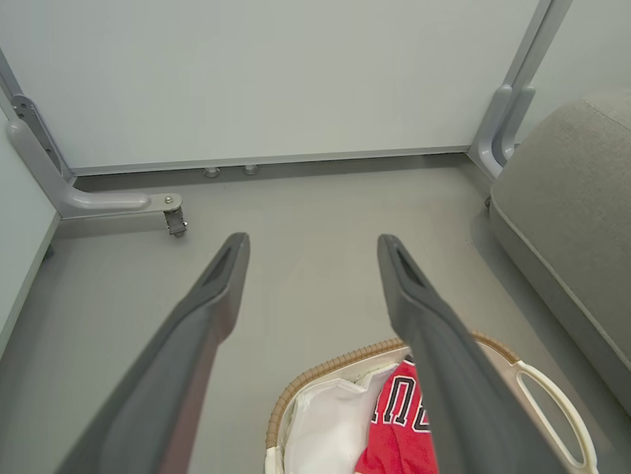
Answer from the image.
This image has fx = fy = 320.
camera range to point (386, 38)	59 centimeters
depth margin point (341, 192) over point (357, 64)	17 centimeters
distance between point (623, 438) and point (561, 141)	44 centimeters
more distant of point (504, 285) / point (561, 141)	point (504, 285)
point (341, 192) distance from point (386, 38)	33 centimeters
